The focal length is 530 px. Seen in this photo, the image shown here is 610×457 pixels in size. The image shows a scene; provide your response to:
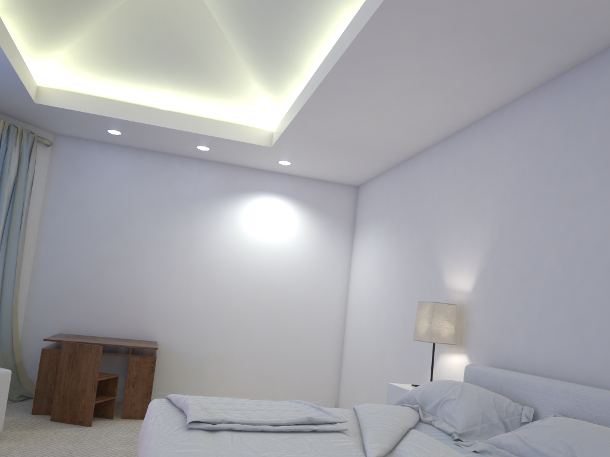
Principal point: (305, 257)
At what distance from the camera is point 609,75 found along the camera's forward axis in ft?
8.67

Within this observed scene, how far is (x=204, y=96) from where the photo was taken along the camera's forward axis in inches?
183

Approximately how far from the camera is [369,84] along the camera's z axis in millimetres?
3362

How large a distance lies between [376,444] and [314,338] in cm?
371

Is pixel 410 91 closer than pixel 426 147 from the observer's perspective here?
Yes

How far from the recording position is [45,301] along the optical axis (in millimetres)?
4984

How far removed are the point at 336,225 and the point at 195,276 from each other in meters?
1.64

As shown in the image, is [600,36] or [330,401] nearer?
[600,36]

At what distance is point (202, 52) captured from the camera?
4.31m

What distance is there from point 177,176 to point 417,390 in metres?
3.46

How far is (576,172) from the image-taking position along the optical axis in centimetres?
277

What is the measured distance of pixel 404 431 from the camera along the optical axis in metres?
2.30

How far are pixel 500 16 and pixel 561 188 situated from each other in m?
0.97

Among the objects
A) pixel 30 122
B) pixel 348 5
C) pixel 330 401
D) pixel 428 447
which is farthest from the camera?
pixel 330 401

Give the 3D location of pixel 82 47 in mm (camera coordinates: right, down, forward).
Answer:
(-1781, -1674, 4223)

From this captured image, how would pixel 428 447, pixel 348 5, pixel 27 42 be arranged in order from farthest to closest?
pixel 27 42 > pixel 348 5 > pixel 428 447

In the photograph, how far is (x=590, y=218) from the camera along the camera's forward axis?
104 inches

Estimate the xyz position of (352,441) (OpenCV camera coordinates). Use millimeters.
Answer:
(188, 728, 2073)

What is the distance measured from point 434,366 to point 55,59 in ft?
12.7

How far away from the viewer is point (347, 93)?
353cm

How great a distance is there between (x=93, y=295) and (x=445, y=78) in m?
3.77

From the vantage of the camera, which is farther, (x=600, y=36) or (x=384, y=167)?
(x=384, y=167)

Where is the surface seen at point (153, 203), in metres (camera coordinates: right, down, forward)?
(-1.52, -0.54, 5.33)
